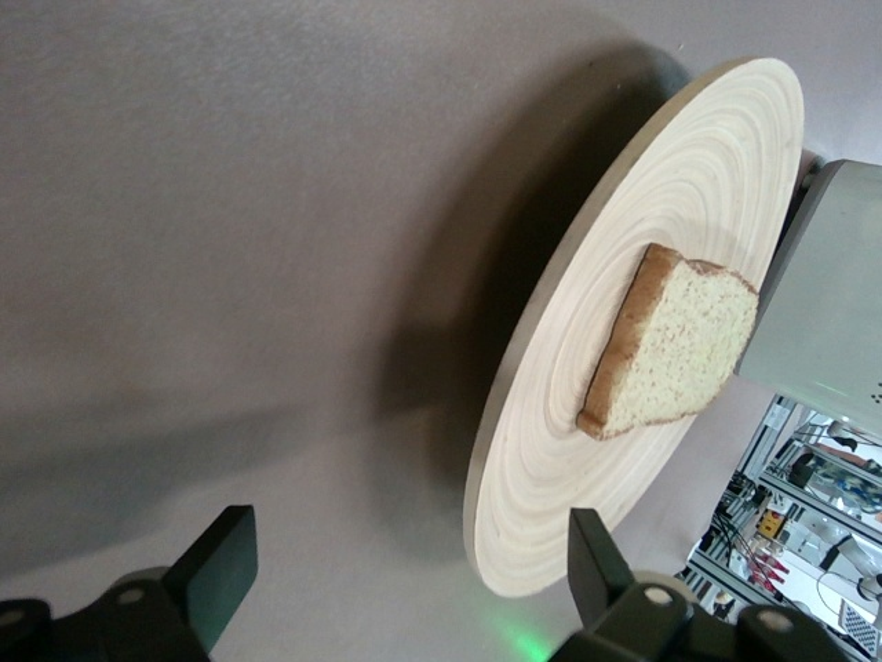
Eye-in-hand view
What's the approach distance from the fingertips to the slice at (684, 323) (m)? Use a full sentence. The forward offset of the slice at (684, 323) from the gripper's fingertips along the gripper's pointing direction is 0.161 metres.
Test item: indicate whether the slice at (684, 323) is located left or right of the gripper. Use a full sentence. Relative to the gripper, the slice at (684, 323) is on the right.
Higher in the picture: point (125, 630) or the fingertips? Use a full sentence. In the picture, the fingertips appear higher than point (125, 630).
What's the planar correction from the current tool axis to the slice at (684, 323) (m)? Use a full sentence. The alignment correction needed for the slice at (684, 323) in the end effector's frame is 0.153 metres to the right and 0.057 metres up.
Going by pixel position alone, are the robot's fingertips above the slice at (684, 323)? No.
